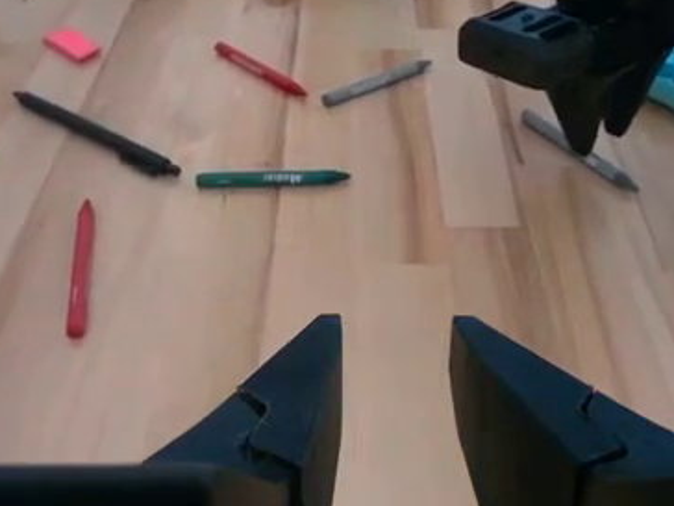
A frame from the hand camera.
Operator: If a sheet slid horizontally across the camera's lens and covered the grey crayon at (378, 80) before the green crayon at (273, 178), which side did it come in from, right or left?
Robot: right
Operator: Measuring each object's horizontal distance from the right edge of the image, which is closer, the grey crayon at (378, 80) or the green crayon at (273, 178)?
Robot: the grey crayon
